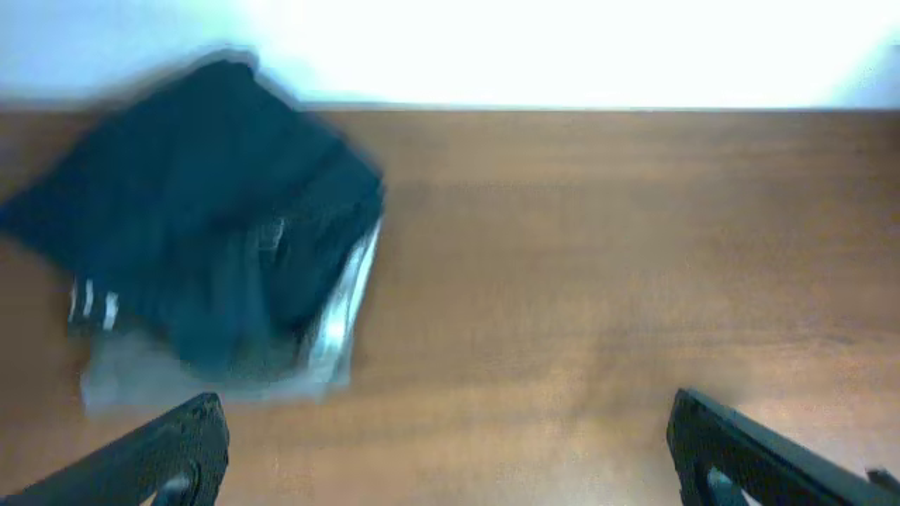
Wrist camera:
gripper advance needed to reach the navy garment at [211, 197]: 304 millimeters
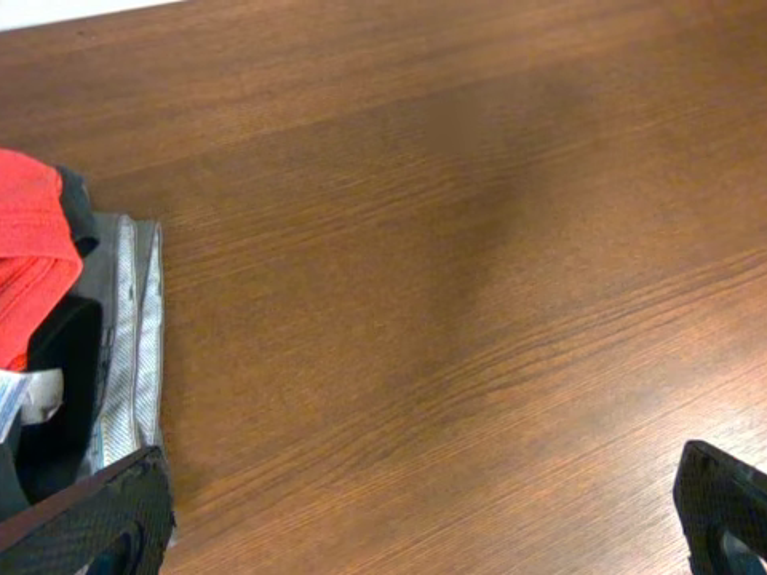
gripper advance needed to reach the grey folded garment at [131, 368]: 202 millimeters
